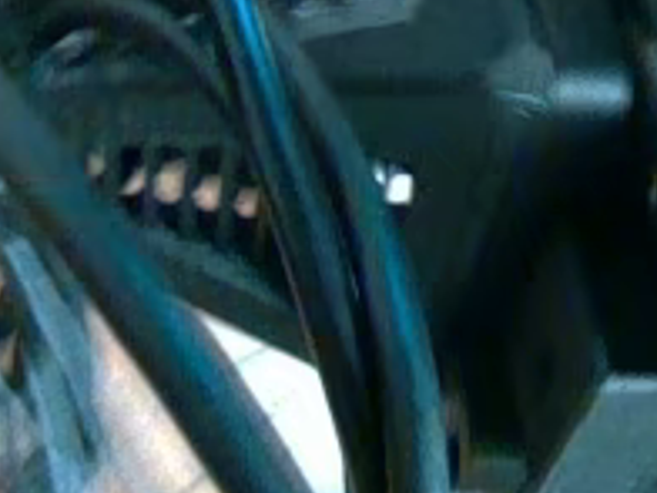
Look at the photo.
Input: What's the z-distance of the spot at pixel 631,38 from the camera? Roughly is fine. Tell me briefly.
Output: From the lens, the spot at pixel 631,38 is about 12 cm away.
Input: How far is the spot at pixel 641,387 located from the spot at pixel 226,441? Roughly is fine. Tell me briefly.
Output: Going straight from the spot at pixel 641,387 to the spot at pixel 226,441 covers 5 cm.
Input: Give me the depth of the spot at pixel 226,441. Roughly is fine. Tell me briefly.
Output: The spot at pixel 226,441 sits 8 cm from the camera.
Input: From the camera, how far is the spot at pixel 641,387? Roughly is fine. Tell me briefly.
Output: Looking through the camera, the spot at pixel 641,387 is about 11 cm away.
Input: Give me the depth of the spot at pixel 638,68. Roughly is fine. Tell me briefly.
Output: The spot at pixel 638,68 sits 12 cm from the camera.
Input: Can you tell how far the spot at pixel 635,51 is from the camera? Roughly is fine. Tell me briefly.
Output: In camera coordinates, the spot at pixel 635,51 has a depth of 12 cm.
